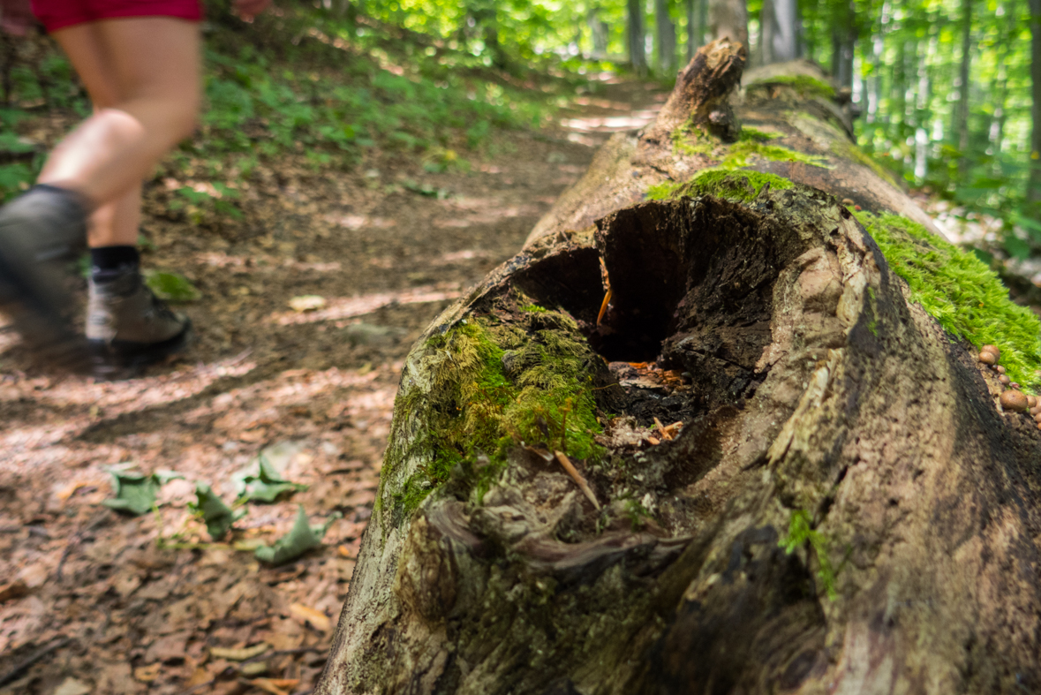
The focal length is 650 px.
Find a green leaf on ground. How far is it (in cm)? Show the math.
Position in the image: (296, 540)
Opposite edges: (262, 560), (339, 513)
Size in pixels = sqrt((339 - 262)^2 + (560 - 513)^2) = 90 px
Real size: about 11.6 cm
Depth = focal length * real size / size in pixels = 650 * 11.6 / 90 = 83.8 cm
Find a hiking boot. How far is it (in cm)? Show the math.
Position in the image: (129, 322)
Opposite edges: (92, 273), (156, 360)
Size in pixels = sqrt((156 - 92)^2 + (360 - 273)^2) = 108 px
Real size: about 18.5 cm
Depth = focal length * real size / size in pixels = 650 * 18.5 / 108 = 111.3 cm
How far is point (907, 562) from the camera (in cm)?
42.1
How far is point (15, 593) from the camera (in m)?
0.76
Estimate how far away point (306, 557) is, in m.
0.85
